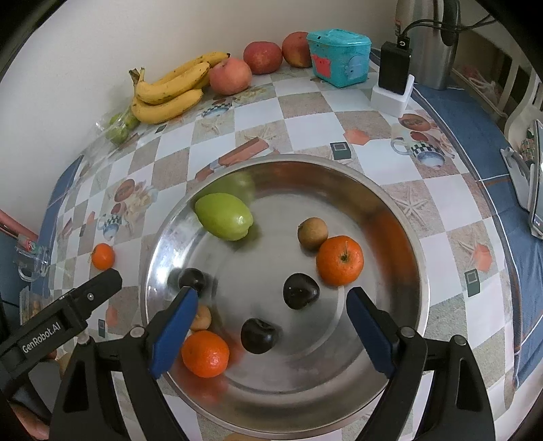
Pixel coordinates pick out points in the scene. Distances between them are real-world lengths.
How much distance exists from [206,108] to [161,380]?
0.393 m

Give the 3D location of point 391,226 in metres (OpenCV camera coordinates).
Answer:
(0.094, -0.005, 0.142)

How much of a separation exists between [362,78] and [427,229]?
10.29 inches

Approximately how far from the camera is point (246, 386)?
0.468 feet

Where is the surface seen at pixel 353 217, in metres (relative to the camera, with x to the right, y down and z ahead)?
(0.072, -0.014, 0.170)

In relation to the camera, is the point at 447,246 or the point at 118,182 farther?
the point at 118,182

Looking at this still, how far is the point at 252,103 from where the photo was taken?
271 millimetres

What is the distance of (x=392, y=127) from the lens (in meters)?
0.207

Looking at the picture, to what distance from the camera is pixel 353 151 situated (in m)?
0.203

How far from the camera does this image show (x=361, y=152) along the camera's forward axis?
7.91 inches

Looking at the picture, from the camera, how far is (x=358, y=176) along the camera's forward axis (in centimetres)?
15.5

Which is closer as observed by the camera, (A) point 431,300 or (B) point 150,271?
(A) point 431,300

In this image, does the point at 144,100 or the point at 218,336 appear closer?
the point at 218,336

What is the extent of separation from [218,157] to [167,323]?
0.213m

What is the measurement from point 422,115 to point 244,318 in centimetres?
34.8

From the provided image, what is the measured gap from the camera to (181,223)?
187 mm

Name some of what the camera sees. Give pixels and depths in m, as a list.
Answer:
- small tan fruit (202, 317): 0.155 m
- small brown round fruit (312, 232): 0.158 m
- green pear-shaped fruit (223, 217): 0.169 m
- round stainless-steel bowl (400, 217): 0.135 m
- orange tangerine (339, 260): 0.139 m

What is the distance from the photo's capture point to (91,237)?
0.259 metres
